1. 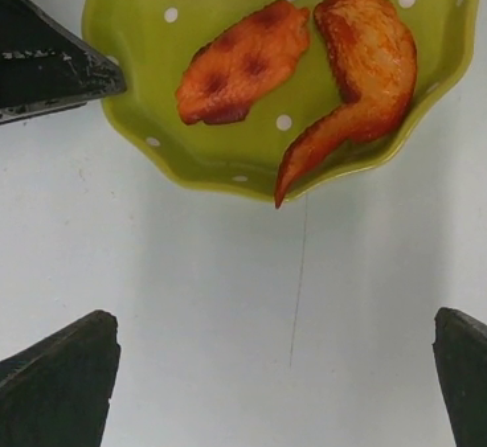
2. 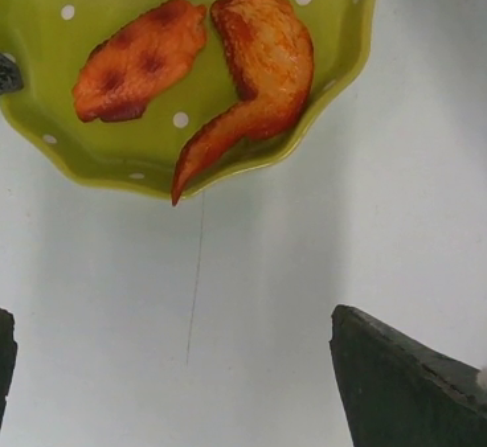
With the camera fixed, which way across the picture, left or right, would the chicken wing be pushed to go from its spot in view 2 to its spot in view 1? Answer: Right.
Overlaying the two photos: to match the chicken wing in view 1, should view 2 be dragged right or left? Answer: Right.
